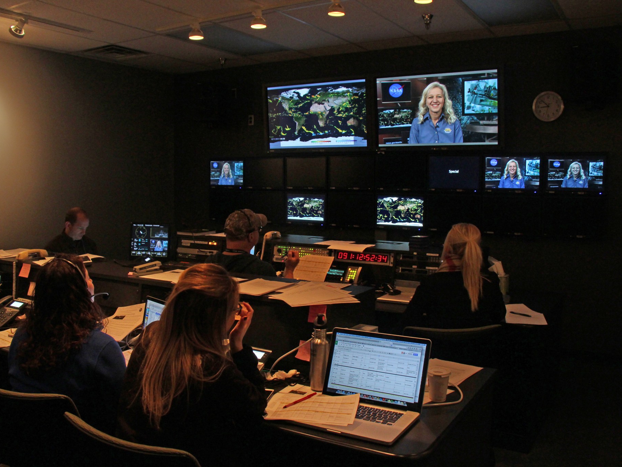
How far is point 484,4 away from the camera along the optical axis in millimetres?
3882

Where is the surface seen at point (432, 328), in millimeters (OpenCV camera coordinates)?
(630, 493, 2899)

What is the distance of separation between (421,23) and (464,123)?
879 millimetres

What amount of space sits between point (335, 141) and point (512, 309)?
2.56 metres

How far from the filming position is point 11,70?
16.6 ft

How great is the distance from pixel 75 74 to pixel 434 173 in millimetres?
3688

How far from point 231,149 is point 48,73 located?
1989 millimetres

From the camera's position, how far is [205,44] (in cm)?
520

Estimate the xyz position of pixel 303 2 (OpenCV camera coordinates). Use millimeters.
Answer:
(-48, -1581, 3810)

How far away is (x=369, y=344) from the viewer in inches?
75.0

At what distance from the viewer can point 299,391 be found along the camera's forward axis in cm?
201

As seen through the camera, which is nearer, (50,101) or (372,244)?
(372,244)

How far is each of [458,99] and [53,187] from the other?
3915 mm

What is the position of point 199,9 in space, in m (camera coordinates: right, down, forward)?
(-0.81, -1.62, 4.02)

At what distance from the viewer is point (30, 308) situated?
2107 millimetres

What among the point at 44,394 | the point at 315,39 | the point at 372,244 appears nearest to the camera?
the point at 44,394

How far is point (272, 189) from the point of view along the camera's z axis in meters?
5.85

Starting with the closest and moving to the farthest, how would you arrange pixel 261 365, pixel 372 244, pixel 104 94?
pixel 261 365 → pixel 372 244 → pixel 104 94

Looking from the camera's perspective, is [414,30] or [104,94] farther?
[104,94]

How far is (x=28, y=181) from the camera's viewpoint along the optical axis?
208 inches

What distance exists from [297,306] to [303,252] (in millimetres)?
2042

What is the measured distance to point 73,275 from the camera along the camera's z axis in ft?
6.79

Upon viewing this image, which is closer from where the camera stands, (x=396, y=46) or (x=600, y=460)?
(x=600, y=460)
